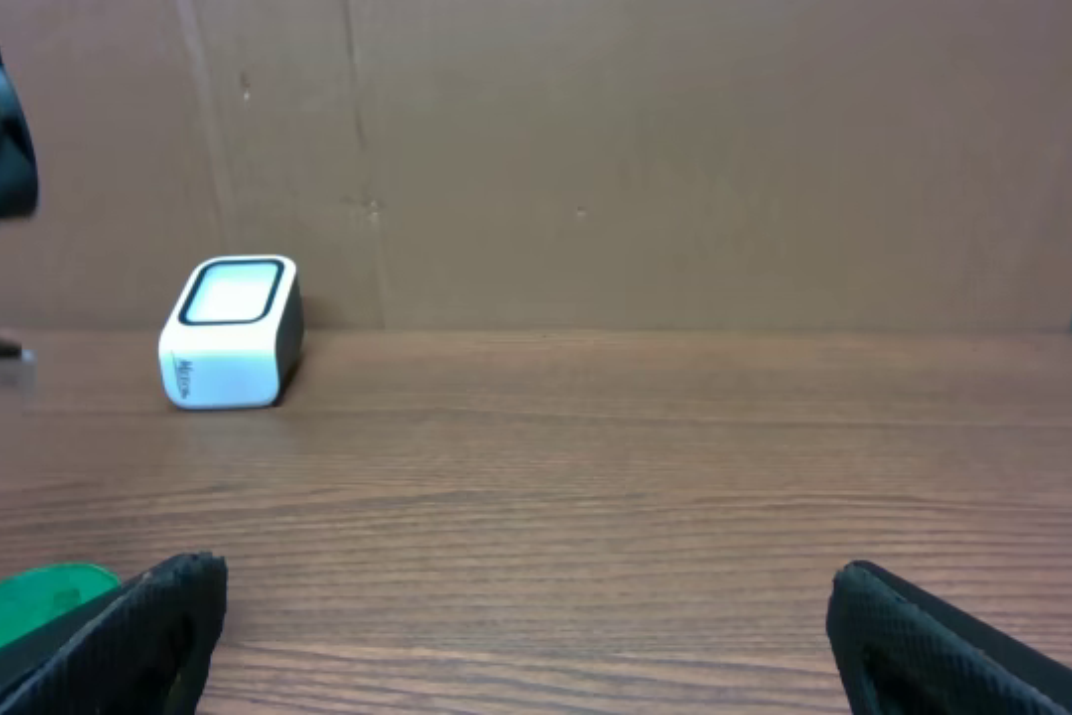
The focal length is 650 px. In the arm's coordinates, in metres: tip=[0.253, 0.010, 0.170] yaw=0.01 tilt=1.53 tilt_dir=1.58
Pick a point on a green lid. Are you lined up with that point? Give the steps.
Green lid: at (38, 594)
Going straight down, the gripper lands: below the image
Gap right in the image ≈ -0.176 m
Gap up in the image ≈ 0.095 m
Image right, in the arm's axes = (cos(yaw), sin(yaw)) = (cos(0.01), sin(0.01)) = (1.000, 0.010)
Image up, in the arm's axes = (-sin(yaw), cos(yaw)) = (-0.010, 1.000)
Move = gap right × image right + gap up × image up = -0.176 × (1.000, 0.010) + 0.095 × (-0.010, 1.000) = (-0.177, 0.093) m
Target = tip + move = (0.253, 0.010) + (-0.177, 0.093) = (0.076, 0.103) m
Length of the move = √((-0.177)² + 0.093²) = 0.200 m
Lined up (within 0.02 m)? 0.200 ≥ 0.02, so no
